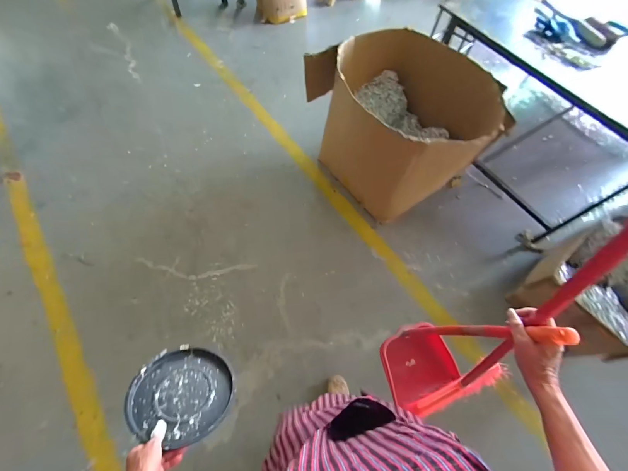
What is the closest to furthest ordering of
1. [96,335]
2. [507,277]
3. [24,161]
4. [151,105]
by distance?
1. [96,335]
2. [507,277]
3. [24,161]
4. [151,105]

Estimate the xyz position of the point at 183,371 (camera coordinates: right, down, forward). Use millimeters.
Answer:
(-316, 331, 676)

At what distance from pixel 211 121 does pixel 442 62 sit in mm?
1517

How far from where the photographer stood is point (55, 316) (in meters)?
1.343

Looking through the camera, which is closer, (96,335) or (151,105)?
(96,335)

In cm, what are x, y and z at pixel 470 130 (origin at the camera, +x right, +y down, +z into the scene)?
(82.6, -55.4, 147.3)

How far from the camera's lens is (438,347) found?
943 millimetres

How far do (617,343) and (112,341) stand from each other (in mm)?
2107

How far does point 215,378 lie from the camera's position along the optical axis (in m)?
0.677

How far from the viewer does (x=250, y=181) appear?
1739 mm

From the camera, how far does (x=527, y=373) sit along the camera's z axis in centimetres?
43.6

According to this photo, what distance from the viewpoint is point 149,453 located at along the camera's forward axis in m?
0.497

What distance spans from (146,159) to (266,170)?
0.760m

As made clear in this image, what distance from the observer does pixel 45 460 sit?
1130 mm

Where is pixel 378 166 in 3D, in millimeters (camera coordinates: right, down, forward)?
(321, -342, 1385)

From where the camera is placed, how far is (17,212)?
1.539 metres

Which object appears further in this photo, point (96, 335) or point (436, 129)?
point (436, 129)

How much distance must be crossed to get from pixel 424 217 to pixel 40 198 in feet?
6.942

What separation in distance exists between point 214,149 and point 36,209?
3.289 ft

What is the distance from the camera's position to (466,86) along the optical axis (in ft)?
4.637

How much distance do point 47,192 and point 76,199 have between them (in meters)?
0.170

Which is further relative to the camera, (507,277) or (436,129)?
(436,129)

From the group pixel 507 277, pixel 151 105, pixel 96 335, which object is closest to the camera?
pixel 96 335
